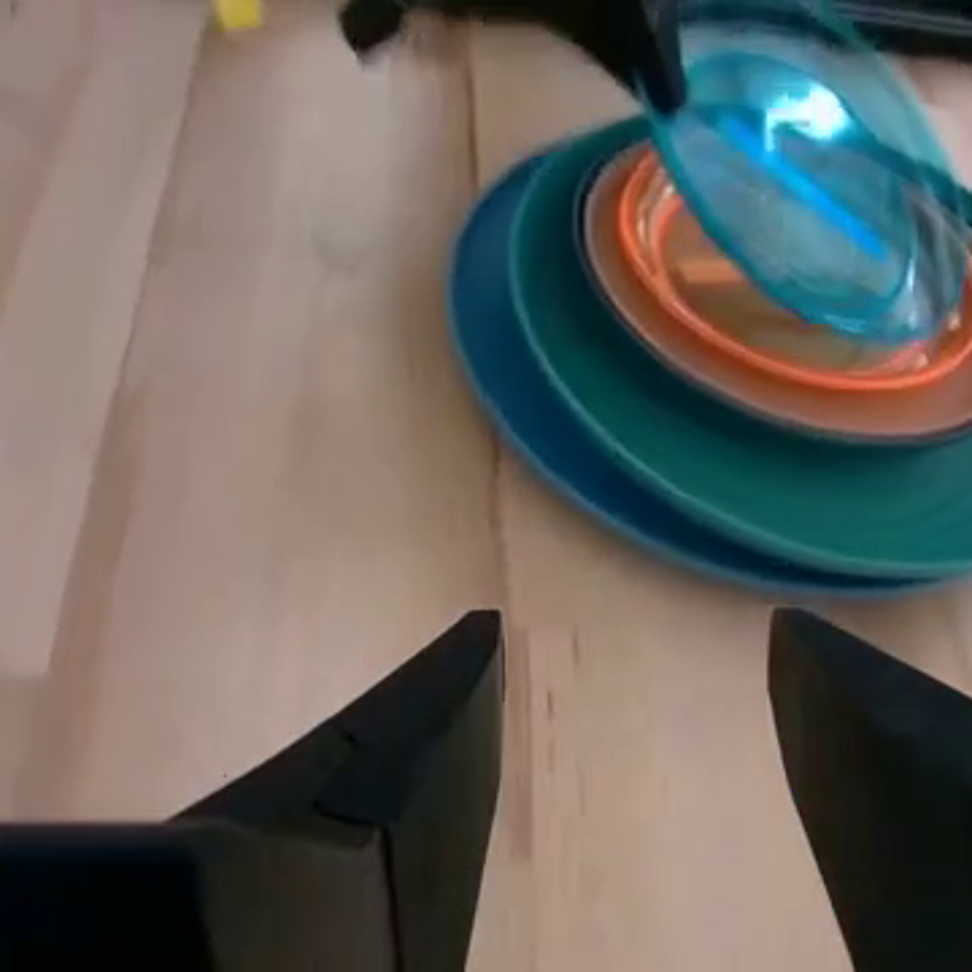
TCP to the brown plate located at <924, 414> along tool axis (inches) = 8.4
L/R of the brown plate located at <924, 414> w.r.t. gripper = right
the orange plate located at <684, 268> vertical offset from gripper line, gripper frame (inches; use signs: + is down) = -0.6
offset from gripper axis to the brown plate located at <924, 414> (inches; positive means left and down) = [-4.8, 1.2]
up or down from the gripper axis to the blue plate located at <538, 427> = down
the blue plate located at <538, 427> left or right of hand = left
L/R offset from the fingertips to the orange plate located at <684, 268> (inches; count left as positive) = -1.4
